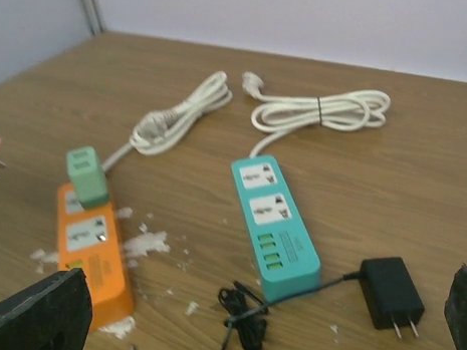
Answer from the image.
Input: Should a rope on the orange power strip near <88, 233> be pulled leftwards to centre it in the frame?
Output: No
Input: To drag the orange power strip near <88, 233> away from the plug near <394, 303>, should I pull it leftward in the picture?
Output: Yes
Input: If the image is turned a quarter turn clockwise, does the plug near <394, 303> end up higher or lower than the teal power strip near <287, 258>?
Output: Lower
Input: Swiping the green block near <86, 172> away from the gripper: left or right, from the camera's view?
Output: Left
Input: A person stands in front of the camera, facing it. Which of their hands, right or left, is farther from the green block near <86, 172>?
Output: Left
